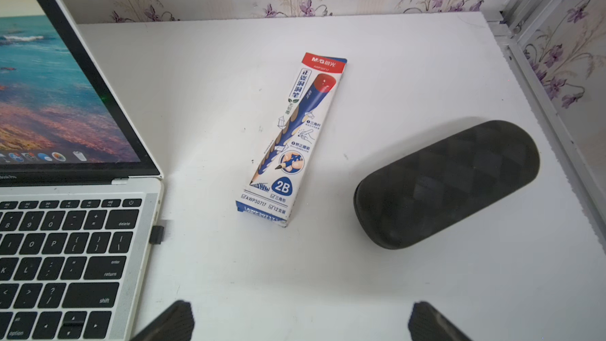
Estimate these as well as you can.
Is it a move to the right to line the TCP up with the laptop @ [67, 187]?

no

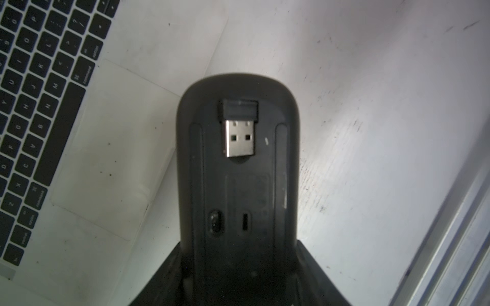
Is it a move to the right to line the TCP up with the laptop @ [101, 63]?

no

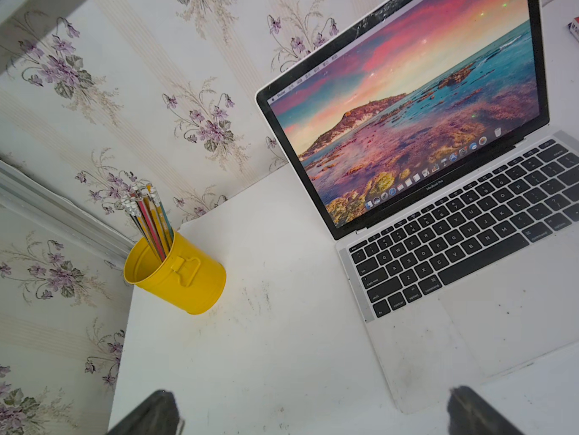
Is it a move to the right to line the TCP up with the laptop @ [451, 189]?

yes

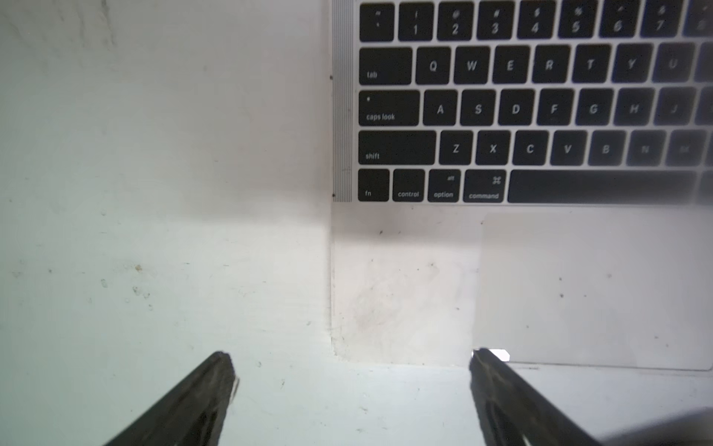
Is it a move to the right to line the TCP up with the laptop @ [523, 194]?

yes

